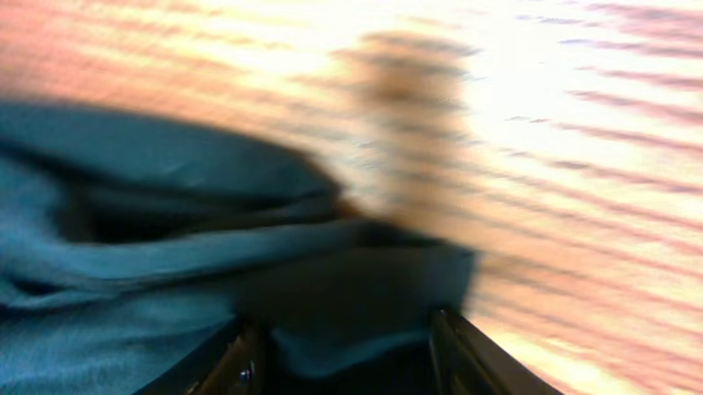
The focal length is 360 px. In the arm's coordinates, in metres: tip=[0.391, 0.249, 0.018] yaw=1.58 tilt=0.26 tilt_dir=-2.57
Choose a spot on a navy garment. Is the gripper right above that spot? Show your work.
Navy garment: at (177, 230)
Where the gripper would land: (354, 301)
Gap right in the picture ≈ -0.061 m
Gap up in the picture ≈ 0.018 m
Picture right, in the arm's axes = (cos(yaw), sin(yaw)) = (cos(1.58), sin(1.58)) = (-0.009, 1.000)
Picture up, in the arm's axes = (-sin(yaw), cos(yaw)) = (-1.000, -0.009)
Move = gap right · picture right + gap up · picture up = -0.061 · (-0.009, 1.000) + 0.018 · (-1.000, -0.009) = (-0.017, -0.061) m
New position = tip + move = (0.391, 0.249) + (-0.017, -0.061) = (0.374, 0.188) m
Length of the move = √((-0.017)² + (-0.061)²) = 0.063 m
Lined up (within 0.02 m)? 0.063 ≥ 0.02, so no
